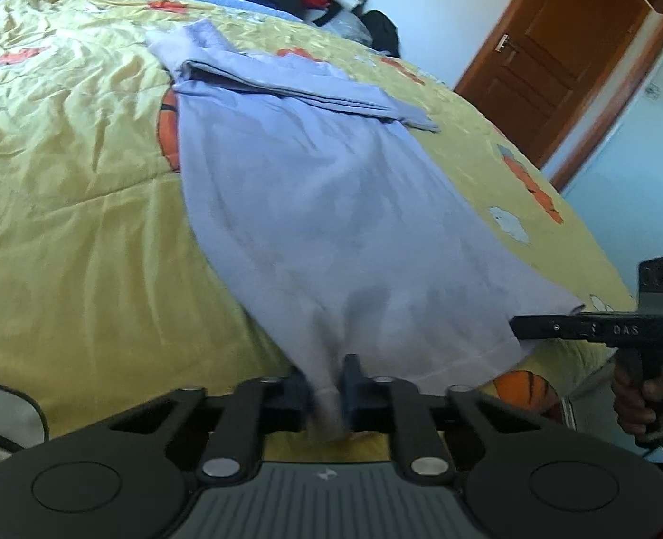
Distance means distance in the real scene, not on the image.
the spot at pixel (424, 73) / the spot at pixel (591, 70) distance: 1940 millimeters.
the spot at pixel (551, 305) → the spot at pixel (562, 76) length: 2501 millimeters.
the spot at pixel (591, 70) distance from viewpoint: 1704 millimeters.
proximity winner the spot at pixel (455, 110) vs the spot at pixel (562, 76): The spot at pixel (455, 110).
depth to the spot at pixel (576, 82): 1801 millimeters.
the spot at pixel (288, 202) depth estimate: 228 millimeters.
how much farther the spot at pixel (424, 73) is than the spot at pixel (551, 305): 650 millimeters.
